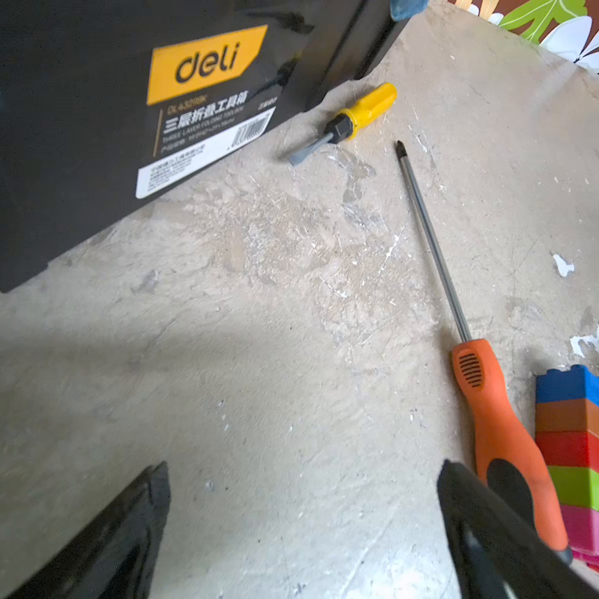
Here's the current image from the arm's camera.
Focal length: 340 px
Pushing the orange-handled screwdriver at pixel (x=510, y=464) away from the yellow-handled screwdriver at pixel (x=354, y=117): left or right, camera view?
Right

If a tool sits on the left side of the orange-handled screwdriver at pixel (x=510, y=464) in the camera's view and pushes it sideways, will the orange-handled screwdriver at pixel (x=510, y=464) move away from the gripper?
Yes

